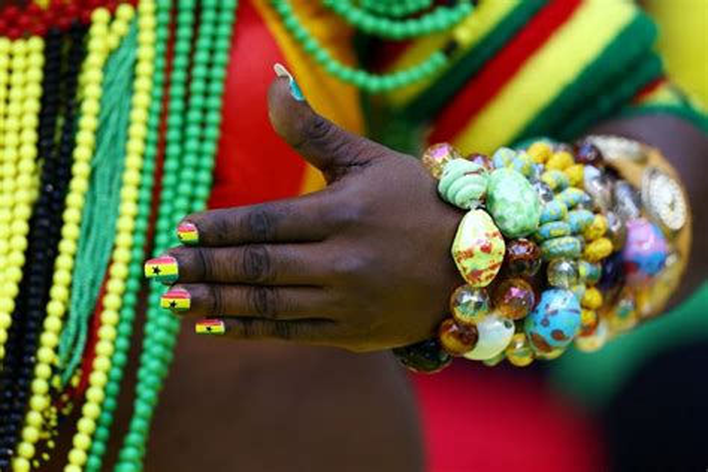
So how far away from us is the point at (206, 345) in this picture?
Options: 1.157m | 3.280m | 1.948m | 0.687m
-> 1.157m
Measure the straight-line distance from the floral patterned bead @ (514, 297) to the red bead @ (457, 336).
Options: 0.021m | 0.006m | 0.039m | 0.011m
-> 0.039m
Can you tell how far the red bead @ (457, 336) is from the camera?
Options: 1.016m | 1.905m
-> 1.016m
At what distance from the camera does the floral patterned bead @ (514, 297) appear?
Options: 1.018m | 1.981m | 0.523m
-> 1.018m
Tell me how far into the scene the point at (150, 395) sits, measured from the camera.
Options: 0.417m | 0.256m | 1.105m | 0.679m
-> 1.105m
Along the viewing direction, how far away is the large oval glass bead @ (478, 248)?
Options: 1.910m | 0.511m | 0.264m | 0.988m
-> 0.988m
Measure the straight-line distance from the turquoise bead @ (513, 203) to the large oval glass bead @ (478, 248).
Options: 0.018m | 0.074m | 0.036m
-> 0.036m
